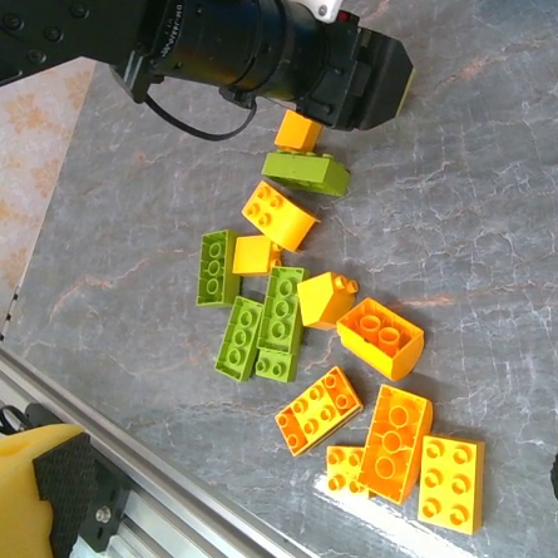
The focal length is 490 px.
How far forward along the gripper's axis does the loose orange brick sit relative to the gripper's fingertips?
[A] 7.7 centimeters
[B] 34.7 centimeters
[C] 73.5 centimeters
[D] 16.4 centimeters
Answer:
B
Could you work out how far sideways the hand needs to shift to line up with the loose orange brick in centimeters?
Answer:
Left: 2.0 centimeters
